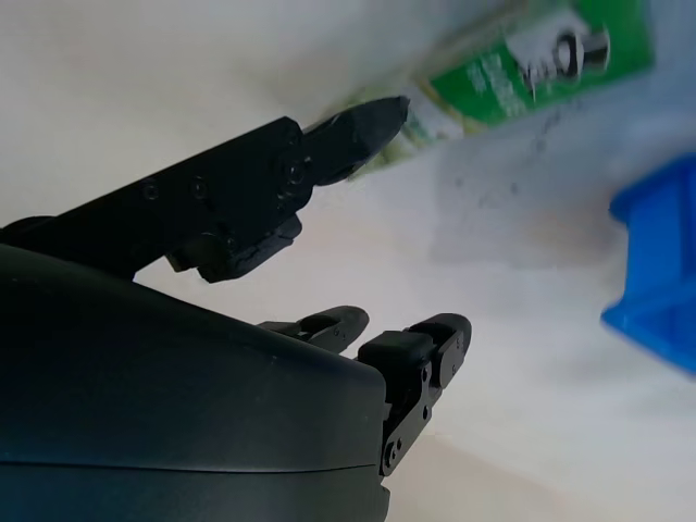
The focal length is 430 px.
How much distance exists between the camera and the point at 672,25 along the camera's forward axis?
15.5 centimetres

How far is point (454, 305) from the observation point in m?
0.341

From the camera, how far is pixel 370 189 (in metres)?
0.276

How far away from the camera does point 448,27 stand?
0.611ft

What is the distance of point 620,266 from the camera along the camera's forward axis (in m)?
0.255

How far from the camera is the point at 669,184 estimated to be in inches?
7.44

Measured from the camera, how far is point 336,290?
1.257 feet

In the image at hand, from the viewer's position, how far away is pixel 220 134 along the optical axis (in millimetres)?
288
